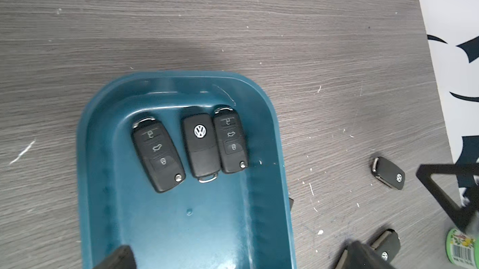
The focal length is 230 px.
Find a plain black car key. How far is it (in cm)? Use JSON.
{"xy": [197, 125], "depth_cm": 23.5}
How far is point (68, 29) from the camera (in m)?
0.216
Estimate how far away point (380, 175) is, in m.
0.360
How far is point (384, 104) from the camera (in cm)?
41.0
